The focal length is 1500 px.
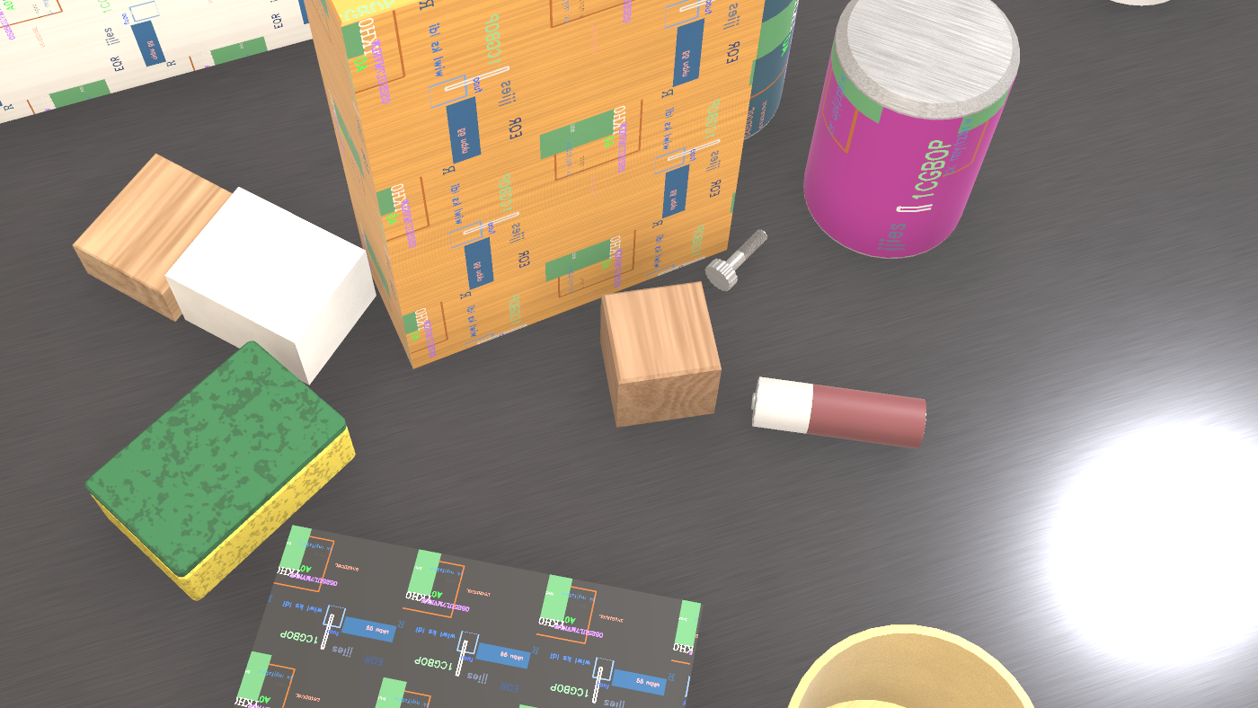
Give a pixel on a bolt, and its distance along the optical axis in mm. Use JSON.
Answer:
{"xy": [728, 268], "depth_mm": 659}

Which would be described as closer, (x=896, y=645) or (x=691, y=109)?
(x=896, y=645)

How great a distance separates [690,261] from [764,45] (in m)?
0.100

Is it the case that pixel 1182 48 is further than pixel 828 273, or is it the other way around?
pixel 1182 48

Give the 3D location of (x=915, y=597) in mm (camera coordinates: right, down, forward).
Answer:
(115, 97, 603)

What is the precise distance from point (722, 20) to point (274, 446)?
0.239 m

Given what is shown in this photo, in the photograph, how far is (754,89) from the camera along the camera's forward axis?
0.673 meters

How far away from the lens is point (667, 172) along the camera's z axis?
603mm

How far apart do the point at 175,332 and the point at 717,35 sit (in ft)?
0.902

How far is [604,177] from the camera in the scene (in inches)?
23.06

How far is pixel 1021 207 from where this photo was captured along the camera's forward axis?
695 millimetres

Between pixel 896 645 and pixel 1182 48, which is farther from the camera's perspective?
pixel 1182 48

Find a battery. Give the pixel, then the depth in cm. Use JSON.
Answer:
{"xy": [838, 412], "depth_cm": 61.9}

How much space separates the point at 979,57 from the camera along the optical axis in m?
0.596

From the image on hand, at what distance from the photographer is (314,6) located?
1.633ft

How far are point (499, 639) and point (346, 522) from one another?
0.307ft

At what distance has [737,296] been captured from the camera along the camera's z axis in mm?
668

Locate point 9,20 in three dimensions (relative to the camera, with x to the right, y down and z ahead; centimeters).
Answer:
(-26.9, -14.5, 65.3)

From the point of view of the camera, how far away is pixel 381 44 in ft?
1.536
